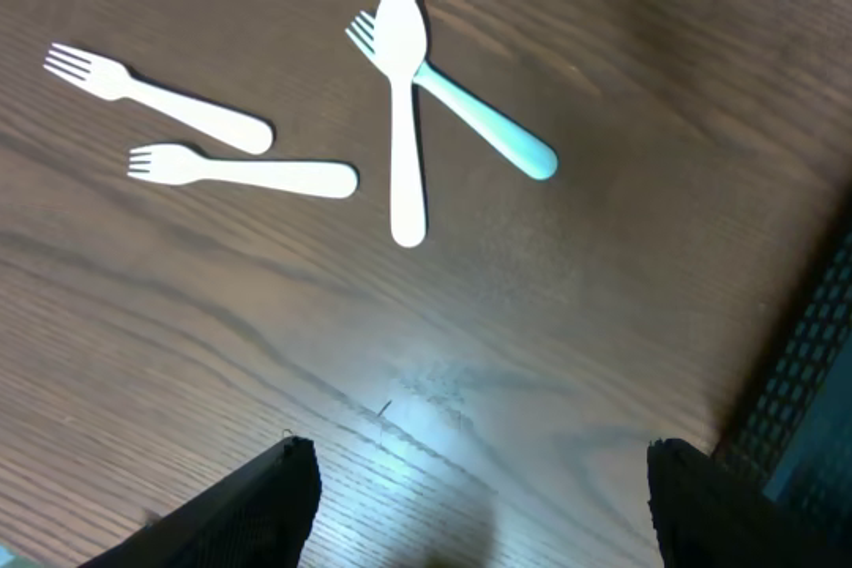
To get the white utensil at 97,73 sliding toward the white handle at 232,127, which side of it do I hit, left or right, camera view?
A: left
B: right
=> A
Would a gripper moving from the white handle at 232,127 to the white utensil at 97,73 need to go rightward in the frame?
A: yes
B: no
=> B
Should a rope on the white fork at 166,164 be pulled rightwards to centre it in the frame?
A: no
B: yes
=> B
